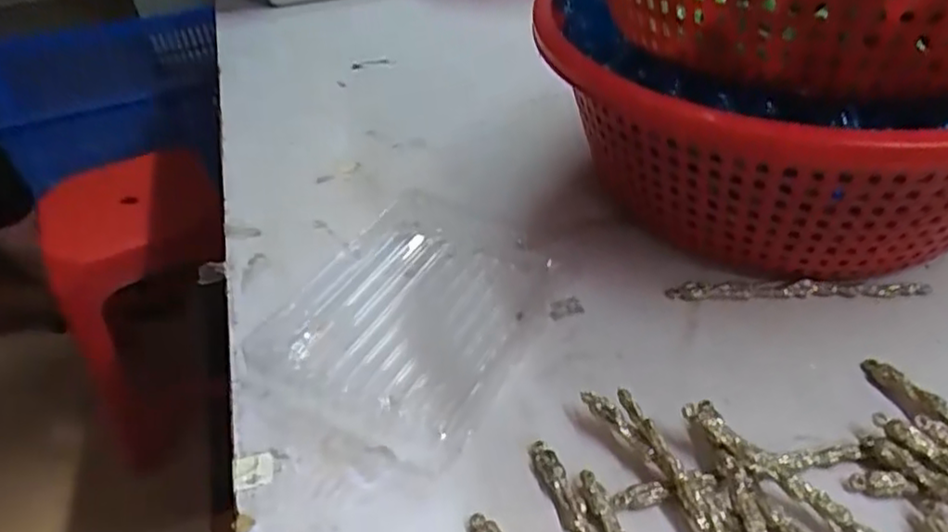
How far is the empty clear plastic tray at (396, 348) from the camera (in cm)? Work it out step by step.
Opposite edges: (459, 208), (334, 427)
Physical size ≈ 16.4 cm
Size in pixels = sqrt((459 - 334)^2 + (427 - 208)^2) = 252 px
Focal length ≈ 680 px
Depth = focal length * physical size / size in pixels = 680 * 16.4 / 252 = 44.3 cm
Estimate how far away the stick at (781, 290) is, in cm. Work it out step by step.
Opposite edges: (665, 290), (930, 287)
Physical size ≈ 16.8 cm
Size in pixels = sqrt((930 - 665)^2 + (290 - 287)^2) = 265 px
Depth = focal length * physical size / size in pixels = 680 * 16.8 / 265 = 43.1 cm
